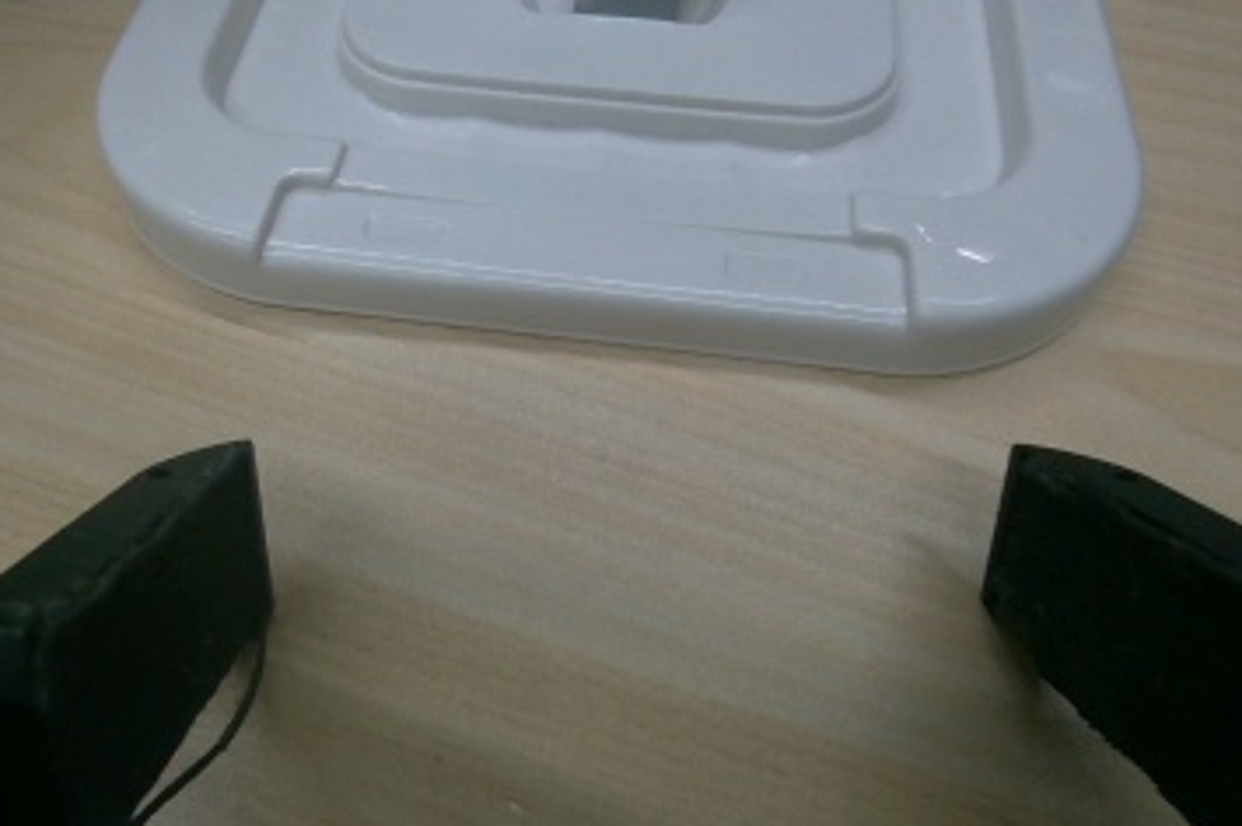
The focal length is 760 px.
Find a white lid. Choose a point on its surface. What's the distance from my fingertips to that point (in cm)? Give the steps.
Where the fingertips would meet: pixel (618, 463), depth ≈ 11.2 cm
White lid: pixel (624, 264), depth ≈ 11.1 cm
Forward = object depth - fingertip depth = 11.1 - 11.2 = -0.1 cm
Right of the fingertips ≈ 0.1 cm
Down from the fingertips ≈ -2.9 cm
Total distance = √(forward² + right² + down²) = √((-0.1)² + 0.1² + (-2.9)²) = 2.9 cm
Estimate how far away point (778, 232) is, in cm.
11.5
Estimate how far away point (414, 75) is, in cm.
12.9
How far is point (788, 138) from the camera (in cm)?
12.6
